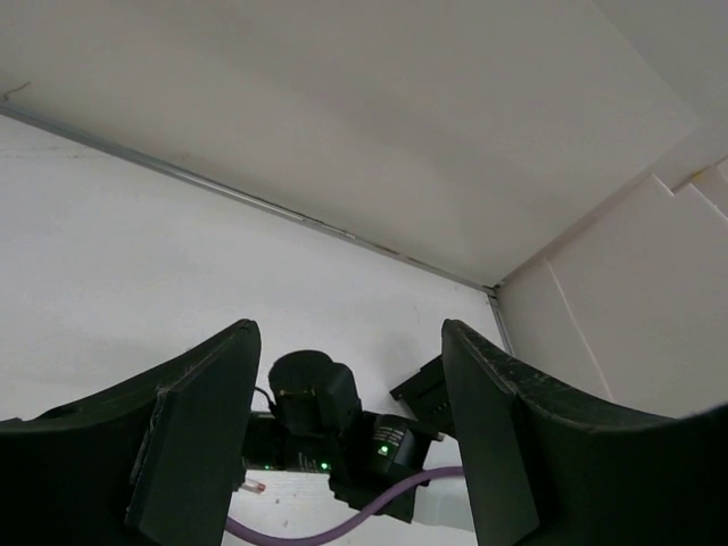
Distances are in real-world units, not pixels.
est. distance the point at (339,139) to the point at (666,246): 66.0 cm
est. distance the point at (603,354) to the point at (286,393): 77.5 cm
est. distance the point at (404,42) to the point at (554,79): 26.2 cm
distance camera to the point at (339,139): 75.2 cm
